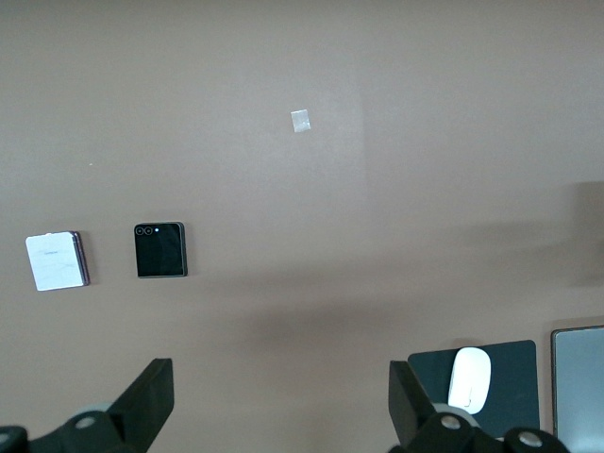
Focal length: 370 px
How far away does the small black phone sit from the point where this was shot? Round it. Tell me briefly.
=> The depth at the small black phone is 56 cm.
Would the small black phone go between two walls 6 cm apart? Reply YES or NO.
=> NO.
